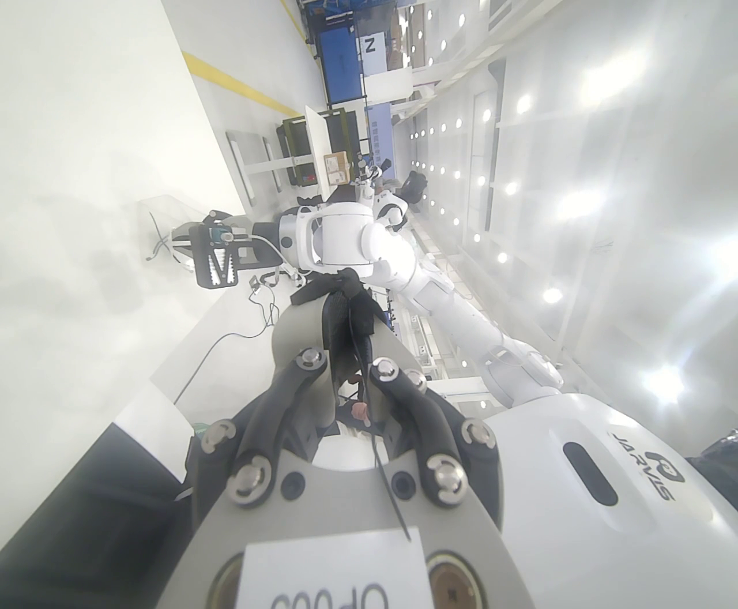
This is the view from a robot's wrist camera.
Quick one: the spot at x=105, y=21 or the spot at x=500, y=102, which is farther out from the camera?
The spot at x=500, y=102, by depth.

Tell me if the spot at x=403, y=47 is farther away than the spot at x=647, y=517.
Yes

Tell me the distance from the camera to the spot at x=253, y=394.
Estimated at 1.76 metres.

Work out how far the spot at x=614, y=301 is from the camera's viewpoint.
Approximately 3.25 metres.

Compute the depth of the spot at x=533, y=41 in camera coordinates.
Estimated at 3.74 metres.

